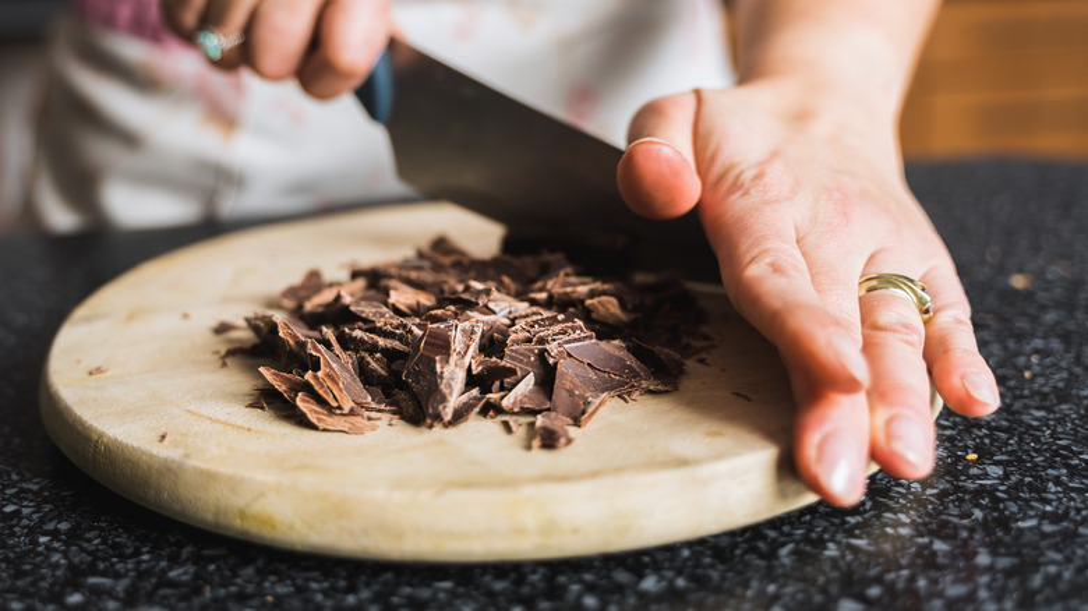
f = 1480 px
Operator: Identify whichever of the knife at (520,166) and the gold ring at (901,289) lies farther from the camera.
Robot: knife
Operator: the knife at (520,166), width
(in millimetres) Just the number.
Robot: 43
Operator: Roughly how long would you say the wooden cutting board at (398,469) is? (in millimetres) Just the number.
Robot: 235
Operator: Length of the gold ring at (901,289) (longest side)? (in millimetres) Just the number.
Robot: 22
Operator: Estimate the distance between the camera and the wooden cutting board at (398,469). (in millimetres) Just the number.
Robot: 380
